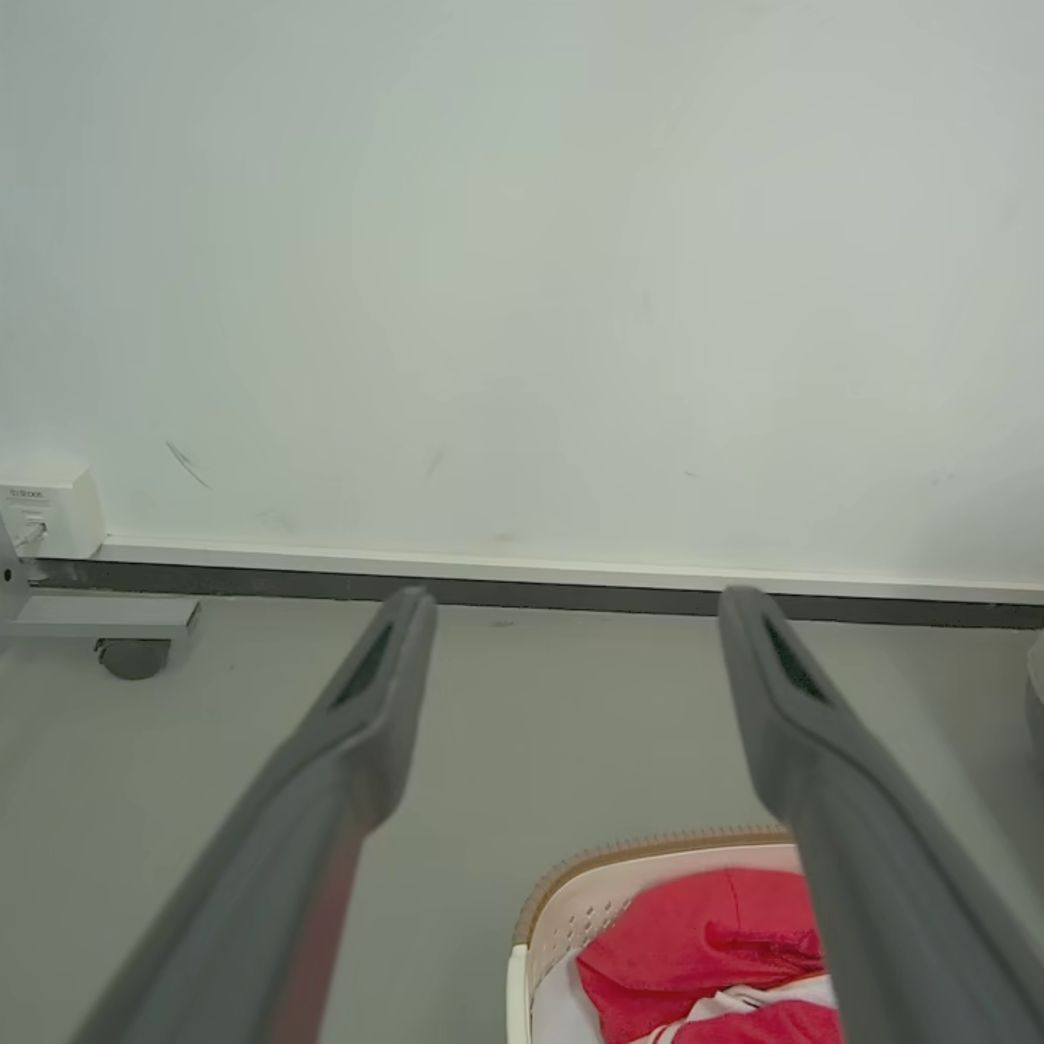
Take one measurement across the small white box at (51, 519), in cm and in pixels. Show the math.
Physical span ≈ 9.8 cm
Endpoints: (38, 466), (62, 558)
Apparent span = √((62 − 38)² + (558 − 466)²) = 95 px
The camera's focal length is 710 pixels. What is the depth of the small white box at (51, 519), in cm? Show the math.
Distance = focal length × physical span / apparent span = 710 × 9.8 / 95 = 73.2 cm
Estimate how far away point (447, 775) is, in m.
0.66
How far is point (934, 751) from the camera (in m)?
0.74
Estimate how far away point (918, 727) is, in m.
0.76
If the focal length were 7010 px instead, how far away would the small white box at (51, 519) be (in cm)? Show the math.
Distance = focal length × physical span / apparent span = 7010 × 9.8 / 95 = 723.1 cm
